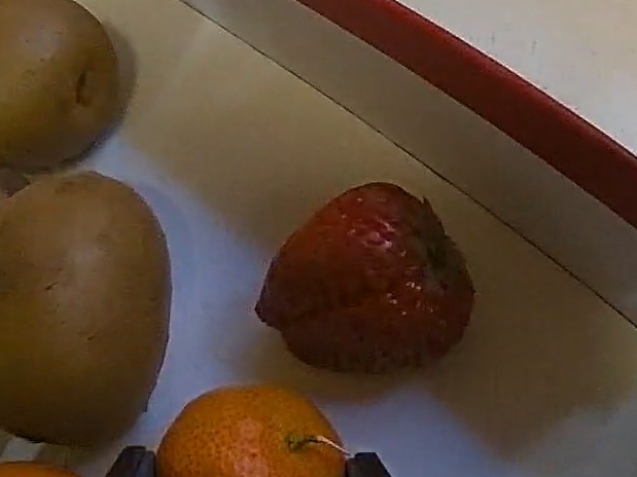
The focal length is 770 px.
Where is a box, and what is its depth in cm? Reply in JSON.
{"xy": [636, 361], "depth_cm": 16.6}
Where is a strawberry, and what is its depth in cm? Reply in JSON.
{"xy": [366, 286], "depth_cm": 15.8}
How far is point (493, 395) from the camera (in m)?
0.17
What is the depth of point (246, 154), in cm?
21.2
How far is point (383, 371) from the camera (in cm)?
17.2
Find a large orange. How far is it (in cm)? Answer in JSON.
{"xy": [252, 467], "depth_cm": 12.0}
